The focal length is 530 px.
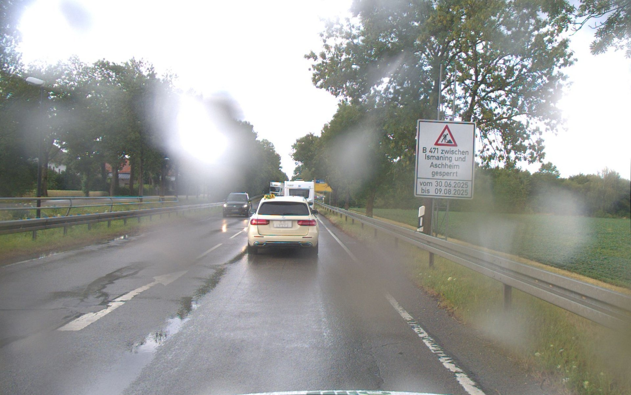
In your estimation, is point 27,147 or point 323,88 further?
point 27,147

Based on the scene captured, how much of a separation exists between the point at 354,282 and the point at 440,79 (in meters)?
16.7

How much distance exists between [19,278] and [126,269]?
190 centimetres

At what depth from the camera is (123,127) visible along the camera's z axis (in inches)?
1940

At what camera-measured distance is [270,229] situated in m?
12.8

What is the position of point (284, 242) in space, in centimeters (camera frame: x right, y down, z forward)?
(-87, 111, 1280)

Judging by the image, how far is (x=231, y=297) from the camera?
8100mm

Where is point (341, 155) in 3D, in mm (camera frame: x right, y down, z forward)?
(1545, -2811, 40022)

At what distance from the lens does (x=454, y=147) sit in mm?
17986

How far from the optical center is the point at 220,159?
212 feet

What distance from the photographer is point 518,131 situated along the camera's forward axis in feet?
75.1

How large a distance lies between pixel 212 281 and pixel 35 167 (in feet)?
154

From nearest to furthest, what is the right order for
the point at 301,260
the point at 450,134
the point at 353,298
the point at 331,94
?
the point at 353,298
the point at 301,260
the point at 450,134
the point at 331,94

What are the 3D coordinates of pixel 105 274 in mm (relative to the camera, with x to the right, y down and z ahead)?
(-4075, 1447, 10047)

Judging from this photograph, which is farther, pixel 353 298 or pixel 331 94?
pixel 331 94

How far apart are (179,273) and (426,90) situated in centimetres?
1613

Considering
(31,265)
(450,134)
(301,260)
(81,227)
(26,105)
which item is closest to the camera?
(31,265)

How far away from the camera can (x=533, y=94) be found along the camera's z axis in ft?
74.7

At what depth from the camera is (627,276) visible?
2018cm

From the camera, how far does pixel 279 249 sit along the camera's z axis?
1290 centimetres

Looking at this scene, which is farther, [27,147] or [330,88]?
[27,147]

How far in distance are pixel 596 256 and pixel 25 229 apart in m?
26.6

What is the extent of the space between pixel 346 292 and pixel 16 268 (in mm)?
6979
